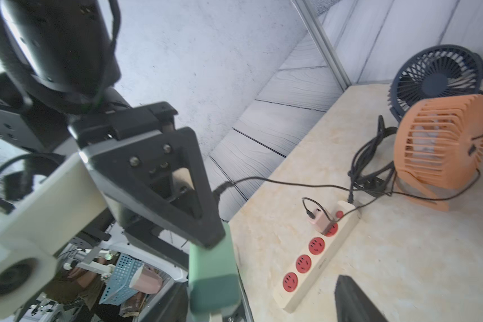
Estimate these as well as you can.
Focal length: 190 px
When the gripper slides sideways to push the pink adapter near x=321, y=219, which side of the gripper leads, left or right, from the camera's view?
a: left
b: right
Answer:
b: right
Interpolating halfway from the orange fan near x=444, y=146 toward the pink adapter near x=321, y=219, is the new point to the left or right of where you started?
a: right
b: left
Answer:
b: left
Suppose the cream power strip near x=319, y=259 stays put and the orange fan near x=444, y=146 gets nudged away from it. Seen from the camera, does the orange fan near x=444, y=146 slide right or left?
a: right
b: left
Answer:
a: right
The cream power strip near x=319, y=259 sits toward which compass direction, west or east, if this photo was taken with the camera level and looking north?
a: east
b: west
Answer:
a: east
